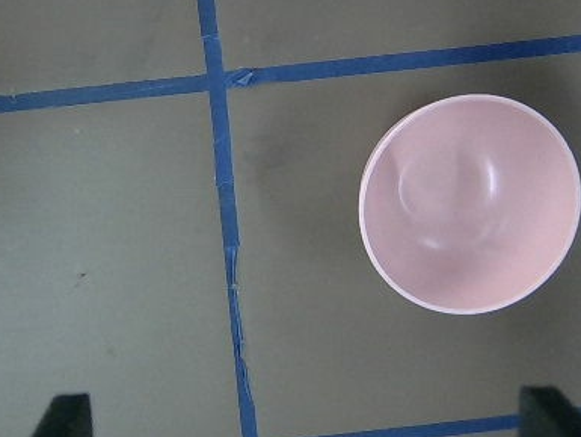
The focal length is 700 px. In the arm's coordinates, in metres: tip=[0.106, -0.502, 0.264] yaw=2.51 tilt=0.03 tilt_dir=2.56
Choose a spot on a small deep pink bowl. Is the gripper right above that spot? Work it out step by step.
Small deep pink bowl: pixel (473, 185)
Where the gripper would land: (258, 205)
Gap right in the picture ≈ 0.131 m
Gap up in the picture ≈ 0.008 m
Picture right, in the arm's axes = (cos(yaw), sin(yaw)) = (cos(2.51), sin(2.51)) = (-0.807, 0.590)
Picture up, in the arm's axes = (-sin(yaw), cos(yaw)) = (-0.590, -0.807)
Move = gap right × picture right + gap up × picture up = 0.131 × (-0.807, 0.590) + 0.008 × (-0.590, -0.807) = (-0.110, 0.071) m
New position = tip + move = (0.106, -0.502) + (-0.110, 0.071) = (-0.004, -0.431) m
Length of the move = √((-0.110)² + 0.071²) = 0.131 m
Lined up (within 0.02 m)? 0.131 ≥ 0.02, so no
